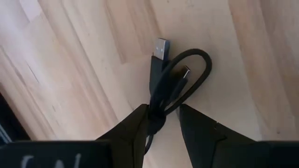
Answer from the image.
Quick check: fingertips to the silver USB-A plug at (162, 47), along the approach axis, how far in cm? Looks like 0.6 centimeters.
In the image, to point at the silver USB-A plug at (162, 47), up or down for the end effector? Up, in the camera frame.
